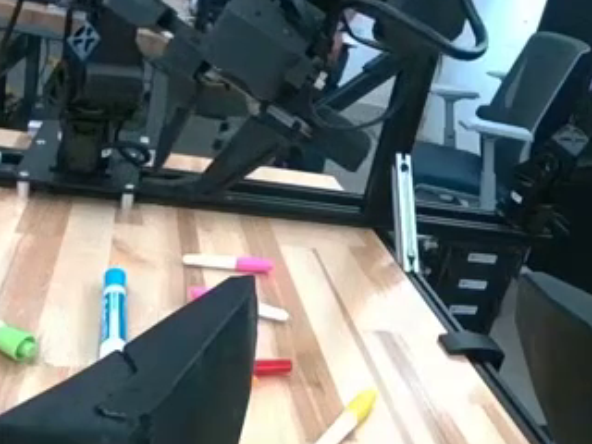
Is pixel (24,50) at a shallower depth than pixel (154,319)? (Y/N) N
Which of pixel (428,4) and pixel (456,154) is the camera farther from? pixel (456,154)
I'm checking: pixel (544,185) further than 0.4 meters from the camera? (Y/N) Y
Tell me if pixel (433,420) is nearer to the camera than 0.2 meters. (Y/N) N
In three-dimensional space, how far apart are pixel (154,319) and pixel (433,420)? 0.237 meters
